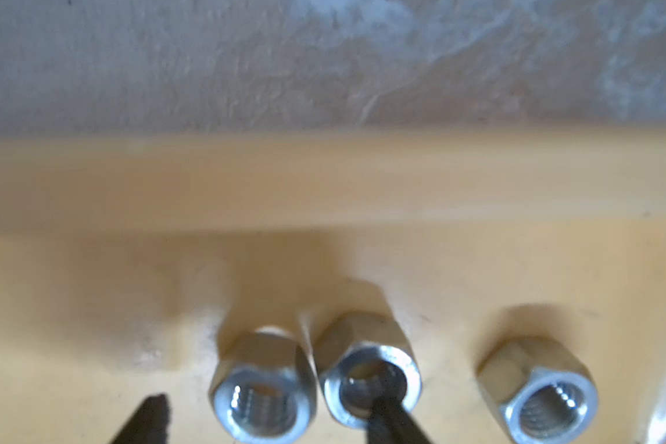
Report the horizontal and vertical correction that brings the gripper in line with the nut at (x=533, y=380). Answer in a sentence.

The move is 6.2 cm right and 0.9 cm up.

